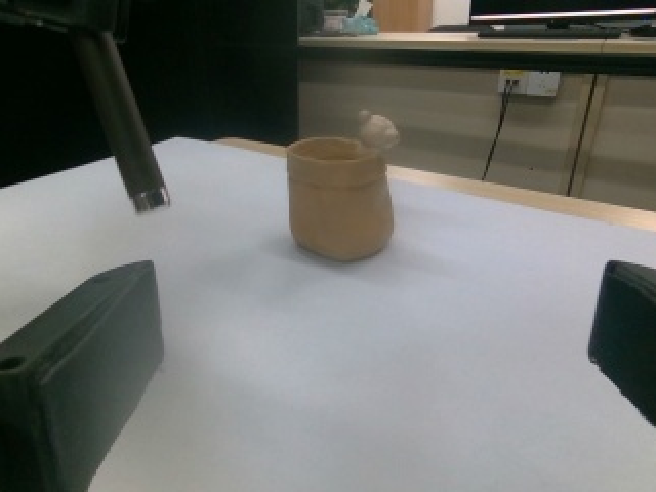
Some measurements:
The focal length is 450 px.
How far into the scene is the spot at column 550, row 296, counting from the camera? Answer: About 29.2 cm.
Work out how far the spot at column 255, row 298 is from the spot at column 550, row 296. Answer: About 19.7 cm.
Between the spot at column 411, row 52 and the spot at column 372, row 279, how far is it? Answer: About 123.4 cm.
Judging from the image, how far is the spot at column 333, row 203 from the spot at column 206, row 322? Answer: About 11.9 cm.
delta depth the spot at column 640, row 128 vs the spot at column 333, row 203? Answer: About 92.1 cm.
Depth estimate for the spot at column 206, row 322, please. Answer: About 28.1 cm.
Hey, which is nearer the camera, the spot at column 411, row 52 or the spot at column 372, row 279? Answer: The spot at column 372, row 279.
